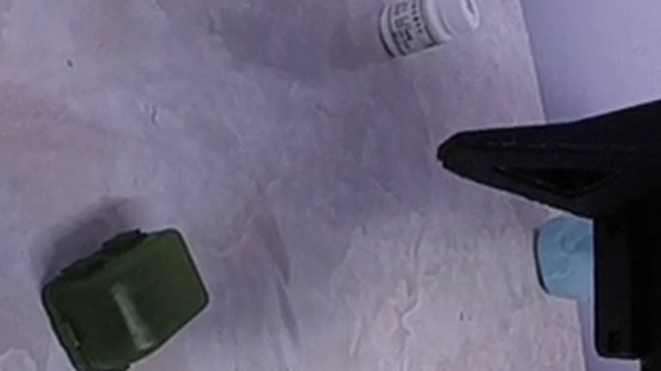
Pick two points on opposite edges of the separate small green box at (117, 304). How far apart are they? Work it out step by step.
Physical span ≈ 4.4 cm
Edge pixels: (60, 338), (193, 261)
Apparent span = √((193 - 60)² + (338 - 261)²) = 154 px
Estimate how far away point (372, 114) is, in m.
0.382
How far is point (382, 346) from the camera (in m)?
0.354
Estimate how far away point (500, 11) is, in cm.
64.8
